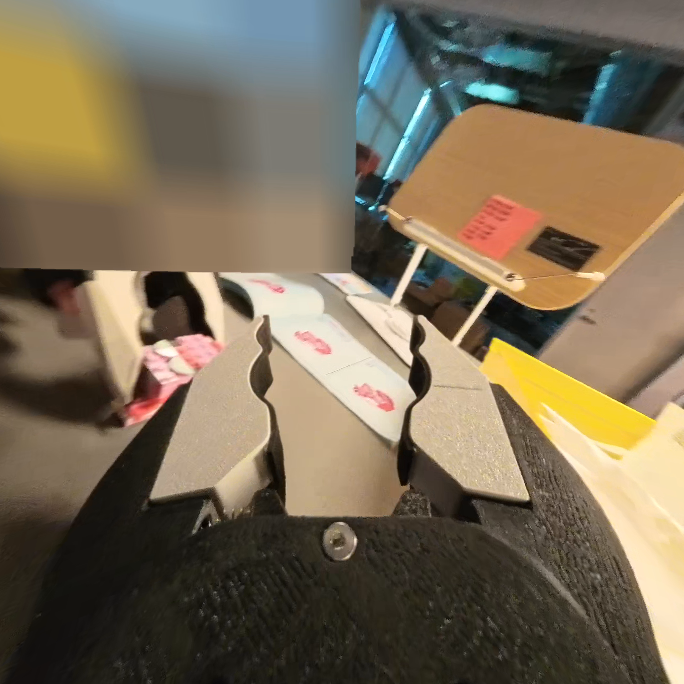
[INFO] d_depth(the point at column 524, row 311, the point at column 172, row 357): 363.6 cm
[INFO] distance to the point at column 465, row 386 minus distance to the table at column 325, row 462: -11.5 cm
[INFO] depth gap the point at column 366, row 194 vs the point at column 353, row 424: 400.6 cm
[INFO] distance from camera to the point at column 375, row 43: 365.9 cm
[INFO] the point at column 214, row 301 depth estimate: 22.1 cm
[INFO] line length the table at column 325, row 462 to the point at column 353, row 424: 5.5 cm
